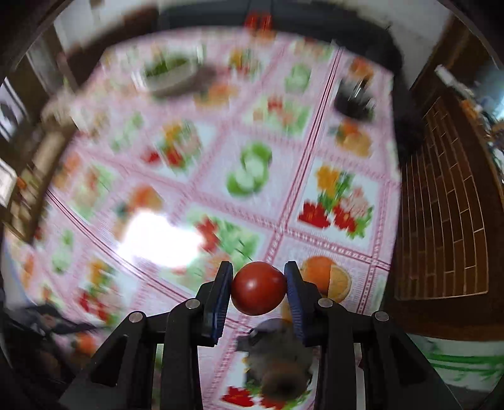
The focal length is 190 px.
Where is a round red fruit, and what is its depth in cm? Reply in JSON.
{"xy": [258, 289], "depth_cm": 10.1}
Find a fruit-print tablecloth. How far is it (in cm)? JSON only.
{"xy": [220, 157], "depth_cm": 25.9}
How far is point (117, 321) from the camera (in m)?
0.179
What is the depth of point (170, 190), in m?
0.242
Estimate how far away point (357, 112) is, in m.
0.289
